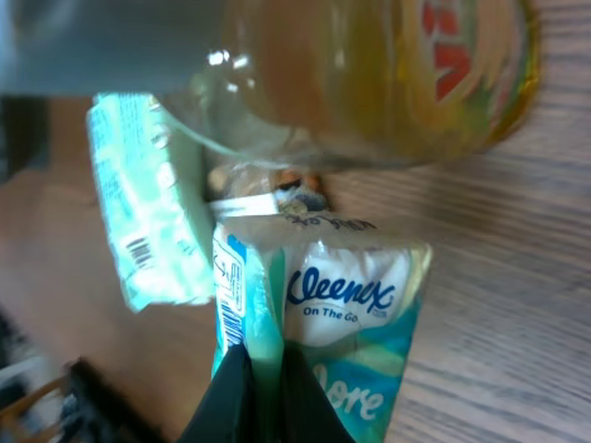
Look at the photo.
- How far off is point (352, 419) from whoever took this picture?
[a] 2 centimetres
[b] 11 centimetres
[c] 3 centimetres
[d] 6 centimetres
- b
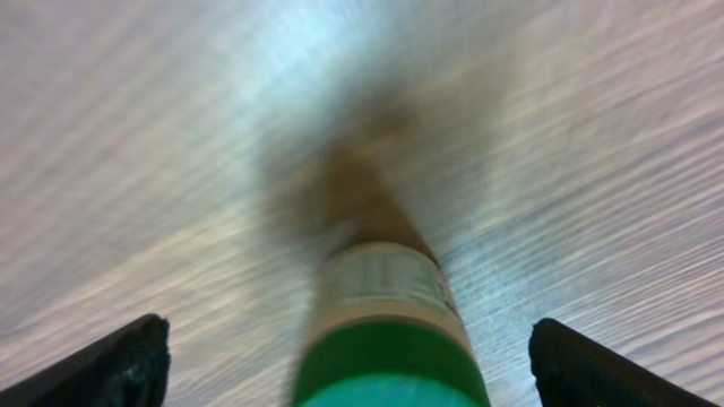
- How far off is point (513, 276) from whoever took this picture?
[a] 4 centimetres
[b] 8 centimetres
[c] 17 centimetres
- c
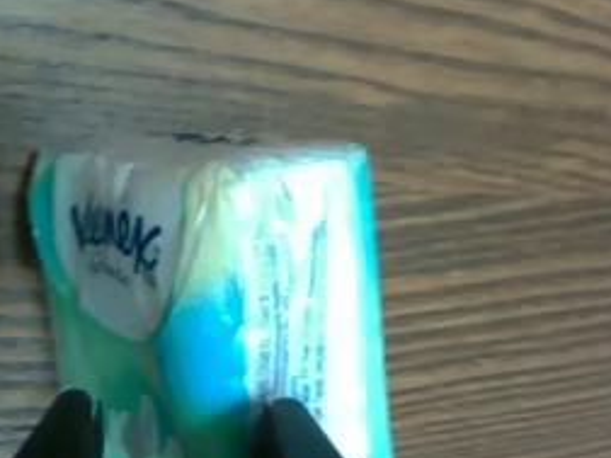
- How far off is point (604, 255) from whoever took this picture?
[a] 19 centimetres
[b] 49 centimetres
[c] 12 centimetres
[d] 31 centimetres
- a
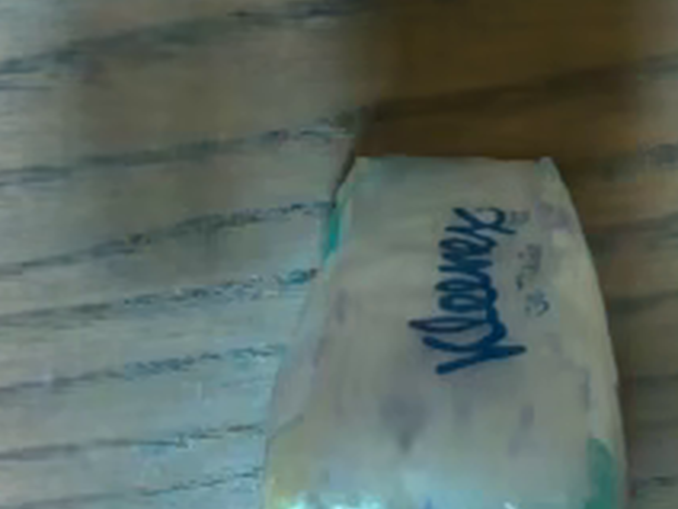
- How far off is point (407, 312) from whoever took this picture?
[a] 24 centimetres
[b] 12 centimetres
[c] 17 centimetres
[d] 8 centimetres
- d
